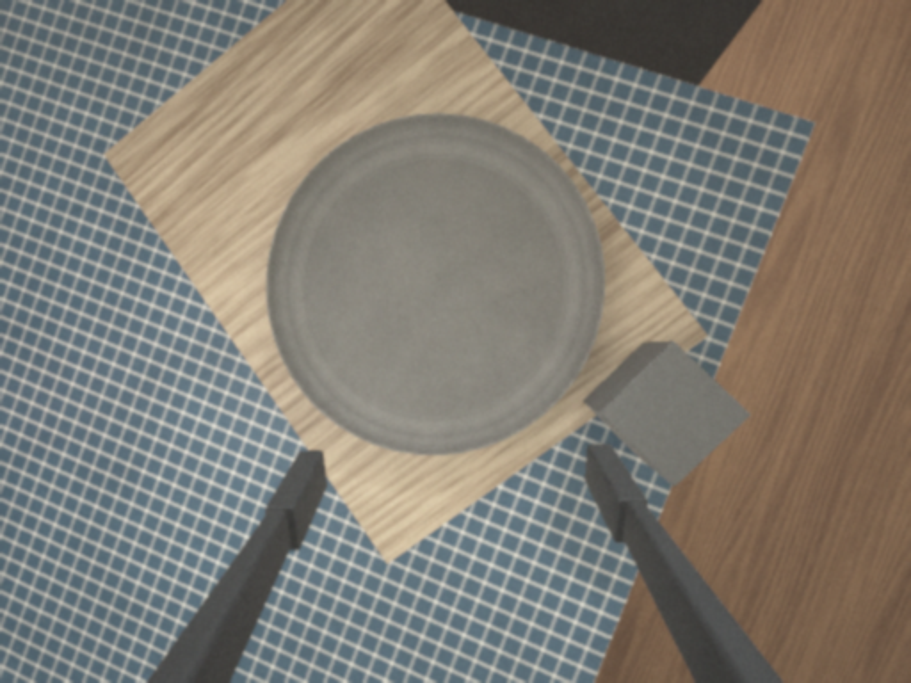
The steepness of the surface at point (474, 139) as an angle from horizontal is 29°.
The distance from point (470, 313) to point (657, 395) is 130mm.
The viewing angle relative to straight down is 6°.
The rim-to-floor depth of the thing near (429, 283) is 15mm.
